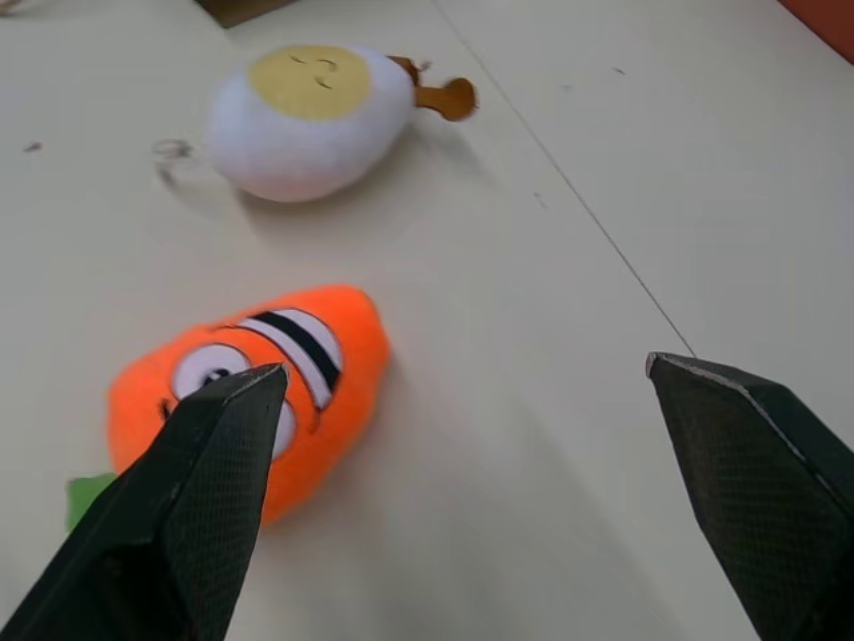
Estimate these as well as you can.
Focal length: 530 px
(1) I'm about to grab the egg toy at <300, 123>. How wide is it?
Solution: about 5.9 cm
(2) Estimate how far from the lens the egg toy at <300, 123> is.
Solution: about 20.9 cm
